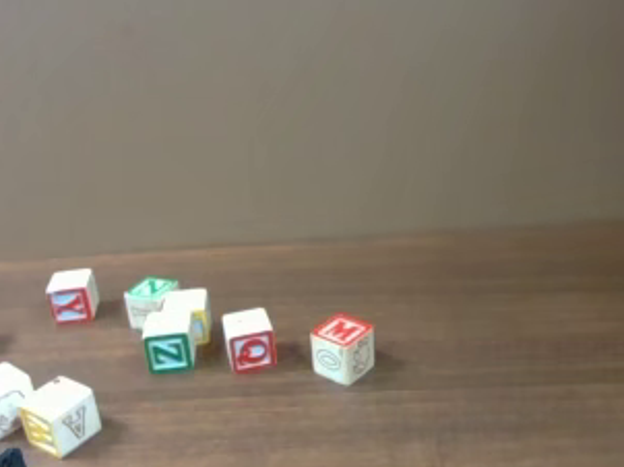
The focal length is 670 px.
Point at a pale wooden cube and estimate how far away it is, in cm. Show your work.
Pixel: (58, 412)
Edges: (28, 440), (91, 392)
Size in pixels = √((91 - 28)² + (440 - 392)²) = 79 px
Actual size ≈ 4.5 cm
Distance = focal length · actual size / size in pixels = 670 · 4.5 / 79 = 38.2 cm
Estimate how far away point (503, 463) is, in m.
0.353
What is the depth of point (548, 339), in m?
0.457
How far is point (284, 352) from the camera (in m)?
0.460
